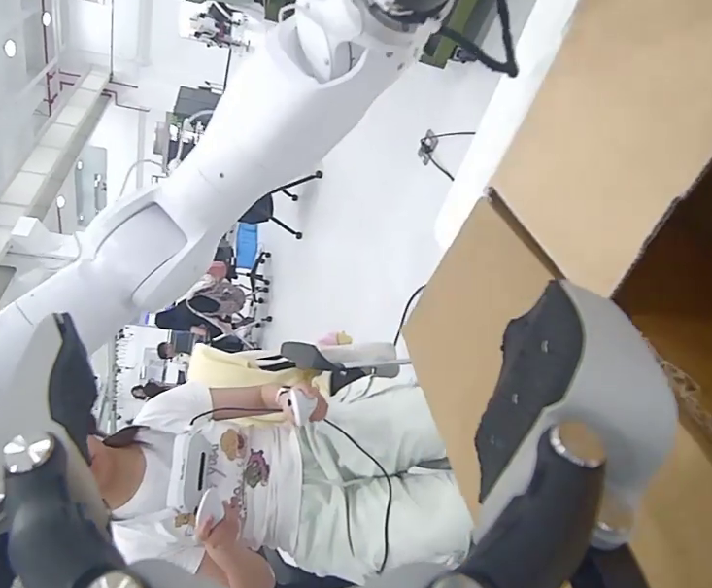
[request] From where this photo was taken, how far away is pixel <101, 25>?
A: 9.52 meters
B: 5.33 meters
[reply] B: 5.33 meters
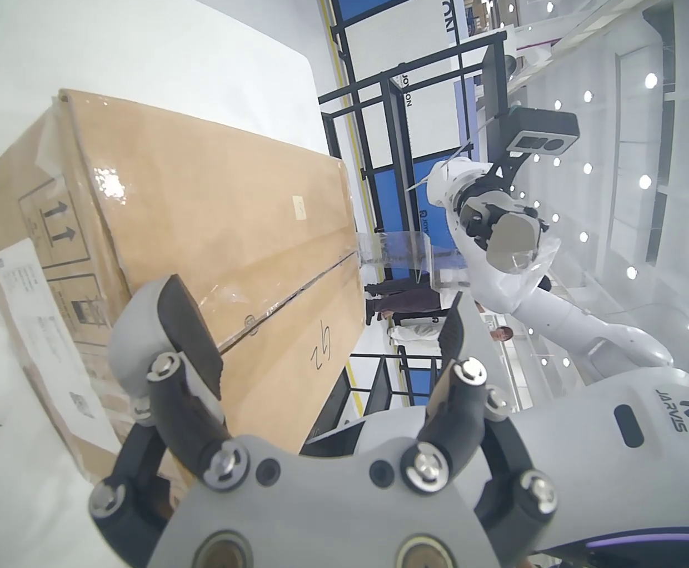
[request] From where this photo was taken, how far away is pixel <548, 58>?
A: 6.99 meters
B: 4.08 meters
[reply] B: 4.08 meters
